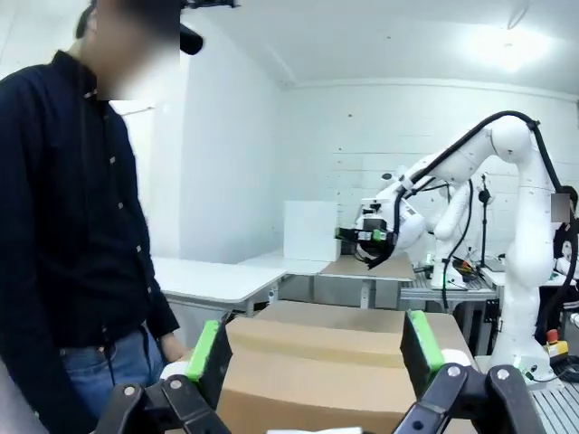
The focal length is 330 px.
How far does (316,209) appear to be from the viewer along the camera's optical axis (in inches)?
95.31

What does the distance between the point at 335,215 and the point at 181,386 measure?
232.4cm

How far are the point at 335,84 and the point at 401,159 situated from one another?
1.072 metres

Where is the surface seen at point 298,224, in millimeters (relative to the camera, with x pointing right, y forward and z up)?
(71, 2463, -21)

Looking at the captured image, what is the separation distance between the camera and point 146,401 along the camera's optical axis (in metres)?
0.088

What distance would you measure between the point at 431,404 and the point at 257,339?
48.8 centimetres

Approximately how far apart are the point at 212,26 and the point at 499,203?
122.19 inches

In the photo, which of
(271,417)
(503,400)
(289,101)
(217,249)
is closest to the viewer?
(503,400)

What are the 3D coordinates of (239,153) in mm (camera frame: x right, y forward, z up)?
(-405, 2589, 554)

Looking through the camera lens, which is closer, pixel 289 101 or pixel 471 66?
pixel 471 66

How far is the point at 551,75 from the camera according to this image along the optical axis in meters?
2.239

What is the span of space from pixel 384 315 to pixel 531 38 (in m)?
2.489

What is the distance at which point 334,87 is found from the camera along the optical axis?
3.314 m

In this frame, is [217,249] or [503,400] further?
[217,249]

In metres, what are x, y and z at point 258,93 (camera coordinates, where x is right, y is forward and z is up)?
(-0.289, 2.876, 1.188)

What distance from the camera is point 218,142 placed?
2.275 m

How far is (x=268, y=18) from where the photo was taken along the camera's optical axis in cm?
209.5

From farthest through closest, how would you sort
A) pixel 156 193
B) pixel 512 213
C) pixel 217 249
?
pixel 512 213, pixel 217 249, pixel 156 193

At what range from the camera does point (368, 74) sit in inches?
120.50

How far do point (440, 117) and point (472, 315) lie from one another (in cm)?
204.1

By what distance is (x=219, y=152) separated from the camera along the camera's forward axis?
90.37 inches

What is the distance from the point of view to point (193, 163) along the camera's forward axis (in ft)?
6.569

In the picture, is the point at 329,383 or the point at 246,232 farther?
the point at 246,232
